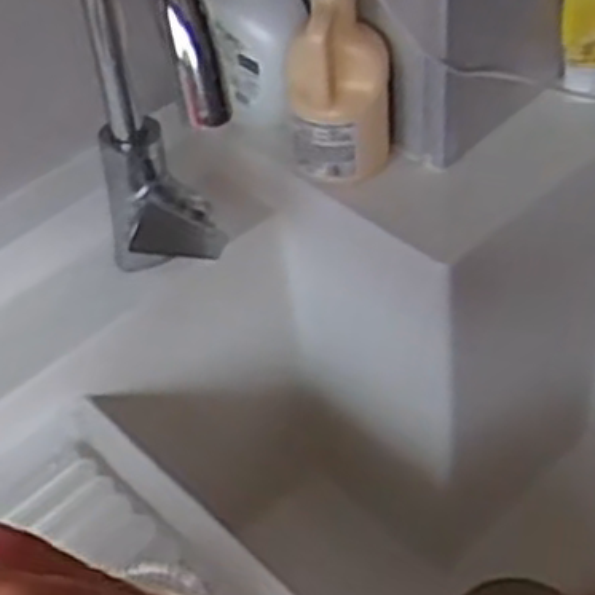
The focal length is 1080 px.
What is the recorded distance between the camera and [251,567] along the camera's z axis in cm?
64.3

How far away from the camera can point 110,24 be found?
66.6 centimetres

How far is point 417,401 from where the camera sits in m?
0.81

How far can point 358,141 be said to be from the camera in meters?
0.74

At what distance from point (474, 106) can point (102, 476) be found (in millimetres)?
350

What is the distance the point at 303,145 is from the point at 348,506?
36.3 cm

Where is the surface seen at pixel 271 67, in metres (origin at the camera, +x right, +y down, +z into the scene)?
(-0.018, -0.167, 0.772)

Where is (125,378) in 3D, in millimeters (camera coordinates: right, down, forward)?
(-123, 56, 782)

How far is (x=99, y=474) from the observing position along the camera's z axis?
699 millimetres

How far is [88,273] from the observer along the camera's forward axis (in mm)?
780

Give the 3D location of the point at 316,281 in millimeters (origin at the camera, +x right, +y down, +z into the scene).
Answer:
(14, -13, 794)

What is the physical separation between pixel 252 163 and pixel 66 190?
5.74 inches

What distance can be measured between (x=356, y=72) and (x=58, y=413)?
306 mm

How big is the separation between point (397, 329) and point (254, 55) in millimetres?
221

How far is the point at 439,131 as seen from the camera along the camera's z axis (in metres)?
0.75

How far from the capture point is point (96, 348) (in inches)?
30.53

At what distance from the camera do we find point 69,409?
748mm
